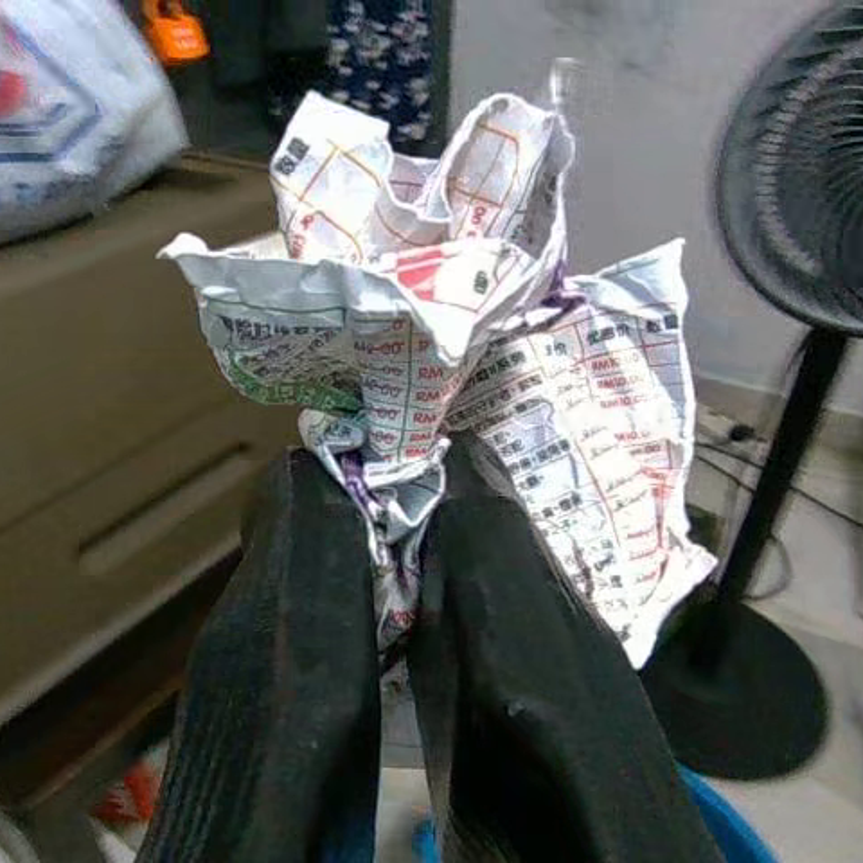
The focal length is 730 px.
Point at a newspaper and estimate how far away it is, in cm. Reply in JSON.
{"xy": [407, 310], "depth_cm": 6.8}
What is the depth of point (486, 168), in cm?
8.5
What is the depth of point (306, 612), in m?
0.062
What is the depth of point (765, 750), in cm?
84.3
